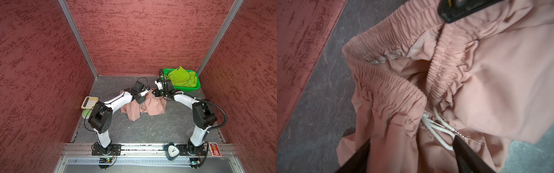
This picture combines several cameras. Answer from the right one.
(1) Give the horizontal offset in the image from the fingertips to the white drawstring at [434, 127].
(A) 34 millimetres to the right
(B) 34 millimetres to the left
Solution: A
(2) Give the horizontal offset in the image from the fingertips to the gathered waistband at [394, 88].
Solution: 18 millimetres to the left.
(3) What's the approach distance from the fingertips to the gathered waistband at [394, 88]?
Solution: 19 millimetres.
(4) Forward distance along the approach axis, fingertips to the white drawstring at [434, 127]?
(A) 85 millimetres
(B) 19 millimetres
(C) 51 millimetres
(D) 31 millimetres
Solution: C
